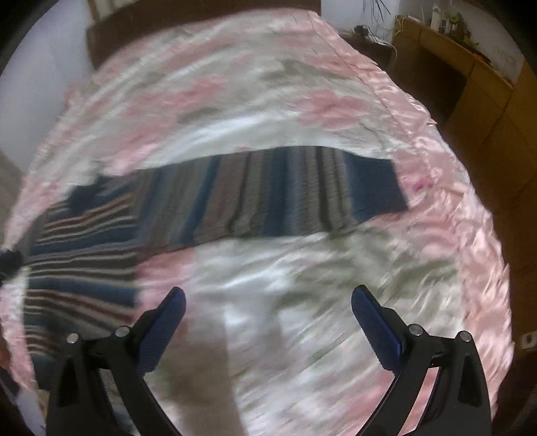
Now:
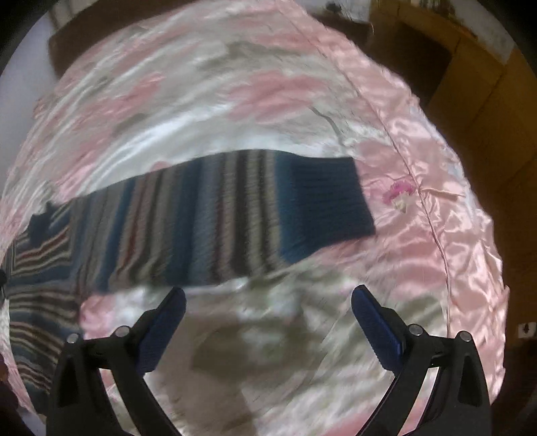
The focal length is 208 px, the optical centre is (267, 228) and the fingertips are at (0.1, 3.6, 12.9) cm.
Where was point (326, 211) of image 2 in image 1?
[378, 192]
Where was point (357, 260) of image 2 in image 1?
[400, 224]
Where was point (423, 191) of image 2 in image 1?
[438, 187]
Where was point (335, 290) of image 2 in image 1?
[386, 244]
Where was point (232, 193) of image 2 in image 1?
[314, 173]
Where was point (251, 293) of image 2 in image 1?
[332, 242]
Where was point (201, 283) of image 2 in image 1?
[293, 233]
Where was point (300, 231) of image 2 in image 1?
[363, 202]
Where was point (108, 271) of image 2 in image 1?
[193, 226]
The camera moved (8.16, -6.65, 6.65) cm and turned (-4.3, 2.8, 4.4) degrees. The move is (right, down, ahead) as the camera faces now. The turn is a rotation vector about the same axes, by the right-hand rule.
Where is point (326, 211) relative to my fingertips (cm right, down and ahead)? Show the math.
Match in image 1: (378, 192)
Lens distortion: too large to triangulate
Estimated depth ≈ 19.7 cm
Right of the camera ≈ 5.8 cm
Down from the camera ≈ -1.7 cm
Offset = (right, down, depth) - fingertips = (5.8, -1.7, 19.7) - (0.1, 3.6, 12.9) = (5.7, -5.3, 6.8) cm
Between the fingers? no
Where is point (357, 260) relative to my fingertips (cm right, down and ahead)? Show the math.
Match in image 1: (400, 224)
Lens distortion: too large to triangulate
Estimated depth ≈ 18.2 cm
Right of the camera ≈ 8.5 cm
Down from the camera ≈ 2.9 cm
Offset = (right, down, depth) - fingertips = (8.5, 2.9, 18.2) - (0.1, 3.6, 12.9) = (8.4, -0.7, 5.3) cm
Between the fingers? no
